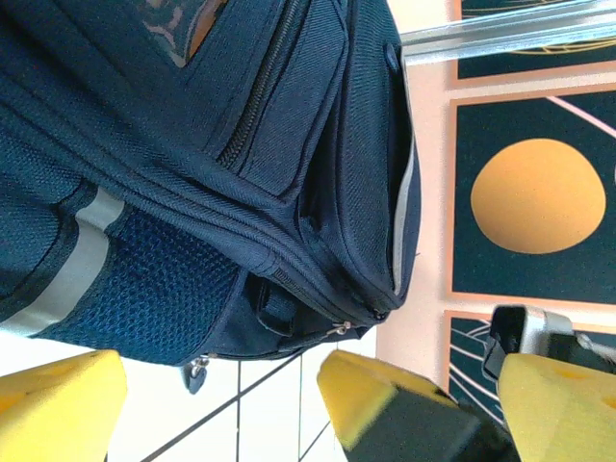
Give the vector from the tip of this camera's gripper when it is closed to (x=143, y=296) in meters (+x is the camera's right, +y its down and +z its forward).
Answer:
(-0.054, -0.014, 0.029)

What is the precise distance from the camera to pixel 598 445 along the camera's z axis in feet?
0.212

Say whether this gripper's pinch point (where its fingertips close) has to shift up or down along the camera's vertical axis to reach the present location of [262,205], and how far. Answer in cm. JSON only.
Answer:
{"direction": "up", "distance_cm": 4.5}

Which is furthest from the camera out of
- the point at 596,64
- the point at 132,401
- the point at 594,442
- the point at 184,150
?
the point at 596,64

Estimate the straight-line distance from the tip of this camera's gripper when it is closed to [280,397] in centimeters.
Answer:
22.7

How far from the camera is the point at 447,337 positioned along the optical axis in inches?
24.60

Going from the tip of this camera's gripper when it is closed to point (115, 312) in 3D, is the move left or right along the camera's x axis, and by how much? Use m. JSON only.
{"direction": "left", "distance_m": 0.059}

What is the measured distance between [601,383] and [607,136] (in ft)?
2.066

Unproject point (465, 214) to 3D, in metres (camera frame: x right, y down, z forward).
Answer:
(0.259, -0.031, 0.618)

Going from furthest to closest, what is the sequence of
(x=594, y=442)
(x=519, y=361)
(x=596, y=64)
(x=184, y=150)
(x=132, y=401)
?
1. (x=596, y=64)
2. (x=132, y=401)
3. (x=184, y=150)
4. (x=519, y=361)
5. (x=594, y=442)

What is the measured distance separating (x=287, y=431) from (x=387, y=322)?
37.4 cm

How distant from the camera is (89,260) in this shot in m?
0.105

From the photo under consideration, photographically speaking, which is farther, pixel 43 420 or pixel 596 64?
pixel 596 64

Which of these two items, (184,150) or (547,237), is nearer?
(184,150)

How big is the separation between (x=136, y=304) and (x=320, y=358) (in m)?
0.281

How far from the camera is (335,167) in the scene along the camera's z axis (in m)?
0.182

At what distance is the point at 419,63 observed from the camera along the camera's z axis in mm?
637

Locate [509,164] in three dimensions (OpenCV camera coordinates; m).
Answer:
(0.320, -0.109, 0.595)

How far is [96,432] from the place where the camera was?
83mm

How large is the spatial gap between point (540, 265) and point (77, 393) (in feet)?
2.117

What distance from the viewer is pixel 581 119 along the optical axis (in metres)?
0.559

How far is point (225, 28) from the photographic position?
0.130m

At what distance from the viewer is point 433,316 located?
24.87 inches

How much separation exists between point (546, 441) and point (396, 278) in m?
0.163

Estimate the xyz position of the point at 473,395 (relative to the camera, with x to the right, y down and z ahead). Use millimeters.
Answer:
(269, 261, 610)

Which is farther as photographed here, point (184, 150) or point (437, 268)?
point (437, 268)

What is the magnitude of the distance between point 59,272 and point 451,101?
2.138 ft
